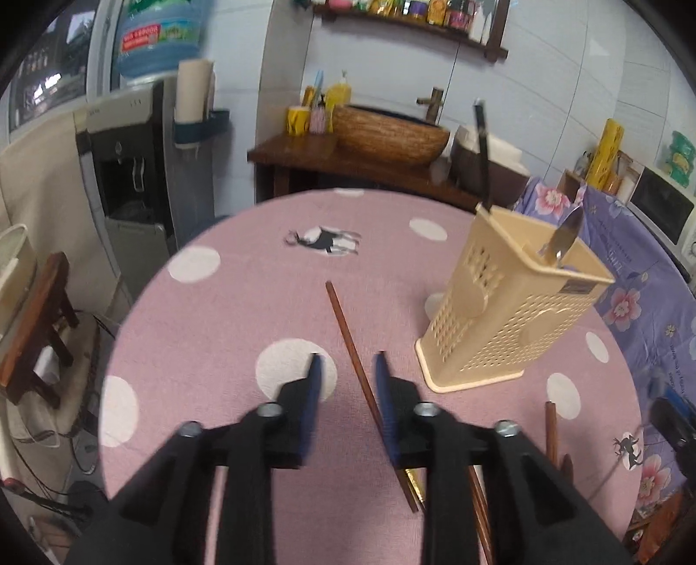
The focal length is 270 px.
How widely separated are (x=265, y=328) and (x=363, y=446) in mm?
140

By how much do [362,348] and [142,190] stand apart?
2.404 ft

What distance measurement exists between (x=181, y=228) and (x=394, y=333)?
28.93 inches

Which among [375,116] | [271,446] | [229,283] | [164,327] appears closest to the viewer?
[271,446]

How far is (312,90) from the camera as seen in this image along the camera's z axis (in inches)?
32.23

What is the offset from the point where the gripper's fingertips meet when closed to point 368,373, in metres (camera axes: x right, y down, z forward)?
(0.018, 0.038, 0.100)

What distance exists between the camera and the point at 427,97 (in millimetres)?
829

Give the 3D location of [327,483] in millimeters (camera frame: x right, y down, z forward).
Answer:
(-16, 137, 156)

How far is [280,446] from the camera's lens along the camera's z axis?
6.8 centimetres

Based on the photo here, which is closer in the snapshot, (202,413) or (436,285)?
(202,413)

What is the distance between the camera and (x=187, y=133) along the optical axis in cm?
47.4

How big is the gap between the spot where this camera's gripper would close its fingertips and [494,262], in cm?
10.6

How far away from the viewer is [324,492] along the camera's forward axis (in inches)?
5.90

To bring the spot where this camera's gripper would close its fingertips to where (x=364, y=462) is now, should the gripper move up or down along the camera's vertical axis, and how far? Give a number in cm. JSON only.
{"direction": "down", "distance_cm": 9.4}

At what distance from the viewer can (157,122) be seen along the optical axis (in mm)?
407

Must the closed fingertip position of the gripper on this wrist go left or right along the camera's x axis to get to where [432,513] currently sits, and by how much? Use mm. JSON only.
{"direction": "right", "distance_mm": 18}

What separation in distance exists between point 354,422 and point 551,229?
0.779 ft

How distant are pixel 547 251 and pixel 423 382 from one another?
0.17 m

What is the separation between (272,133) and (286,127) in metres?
0.12

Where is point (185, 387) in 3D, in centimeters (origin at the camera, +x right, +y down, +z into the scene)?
(-13.8, 8.0, 18.5)

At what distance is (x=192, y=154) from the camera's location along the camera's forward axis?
54.7 cm

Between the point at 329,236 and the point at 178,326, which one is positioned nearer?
the point at 178,326

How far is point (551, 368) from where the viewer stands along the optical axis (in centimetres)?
26.2

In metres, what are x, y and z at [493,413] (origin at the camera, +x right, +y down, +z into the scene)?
(0.141, 0.119, 0.213)

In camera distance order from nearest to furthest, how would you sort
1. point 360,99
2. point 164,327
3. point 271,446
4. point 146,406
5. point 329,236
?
point 271,446
point 146,406
point 164,327
point 329,236
point 360,99

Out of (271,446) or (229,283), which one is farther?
(229,283)

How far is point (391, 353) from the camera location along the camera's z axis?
24.9 centimetres
